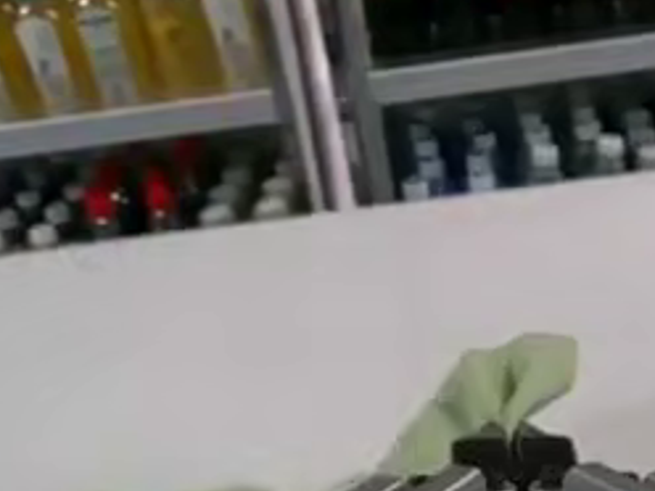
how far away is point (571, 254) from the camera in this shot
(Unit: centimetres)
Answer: 43.1cm
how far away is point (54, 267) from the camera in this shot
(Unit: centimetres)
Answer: 53.2cm
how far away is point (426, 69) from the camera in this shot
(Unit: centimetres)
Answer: 99.9cm
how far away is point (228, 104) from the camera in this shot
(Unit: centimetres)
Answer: 104.4cm
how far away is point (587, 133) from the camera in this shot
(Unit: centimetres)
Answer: 108.6cm
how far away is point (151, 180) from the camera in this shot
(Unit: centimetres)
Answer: 118.2cm
